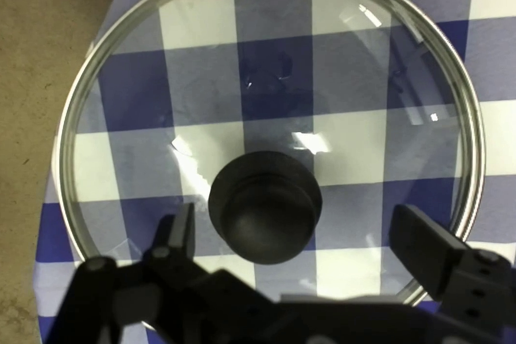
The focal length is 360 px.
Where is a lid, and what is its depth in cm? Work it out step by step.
Position in the image: (319, 81)
Edge pixels: (57, 142), (482, 153)
Size in pixels = √((482 - 57)² + (153 - 142)²) = 425 px
Actual size ≈ 24.3 cm
Depth = focal length × actual size / size in pixels = 360 × 24.3 / 425 = 20.6 cm
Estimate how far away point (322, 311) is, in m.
0.093
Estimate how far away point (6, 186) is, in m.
1.047
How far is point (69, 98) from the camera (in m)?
0.205
